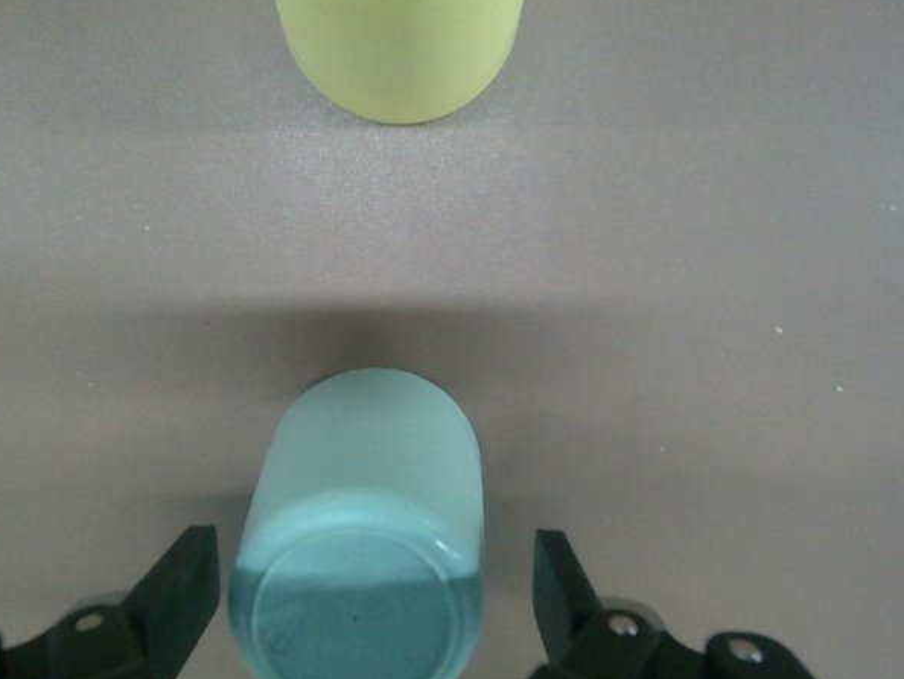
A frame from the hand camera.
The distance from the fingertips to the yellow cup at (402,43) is 13 cm.
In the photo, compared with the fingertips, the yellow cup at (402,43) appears higher.
